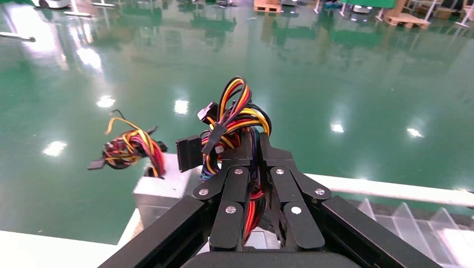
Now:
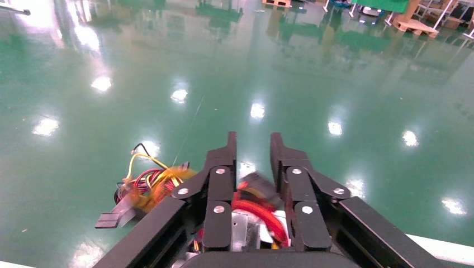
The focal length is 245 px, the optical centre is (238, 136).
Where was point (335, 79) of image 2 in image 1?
[329, 77]
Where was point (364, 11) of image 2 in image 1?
[355, 9]
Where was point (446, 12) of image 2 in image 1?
[437, 3]
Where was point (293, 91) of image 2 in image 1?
[287, 91]
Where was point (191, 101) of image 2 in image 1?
[192, 110]
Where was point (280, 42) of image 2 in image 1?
[275, 47]
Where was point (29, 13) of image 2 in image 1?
[34, 40]
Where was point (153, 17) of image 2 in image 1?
[151, 33]
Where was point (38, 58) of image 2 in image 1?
[46, 80]
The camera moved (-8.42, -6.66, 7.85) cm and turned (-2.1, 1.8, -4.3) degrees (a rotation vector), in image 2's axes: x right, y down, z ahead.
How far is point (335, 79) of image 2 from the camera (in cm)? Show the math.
Match in image 1: (329, 77)
Lens distortion: small
With the camera's turn undone = (329, 77) rotated by (2.1, -1.8, 4.3) degrees = (326, 75)
Parallax in x = 326 − 335 = -9 px, too small to triangulate
Depth ≈ 287.6 cm
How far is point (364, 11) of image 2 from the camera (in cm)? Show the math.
Match in image 1: (355, 9)
Lens distortion: small
With the camera's turn undone = (355, 9) rotated by (2.1, -1.8, 4.3) degrees = (357, 8)
Parallax in x = 357 − 364 = -7 px, too small to triangulate
Depth ≈ 593.3 cm
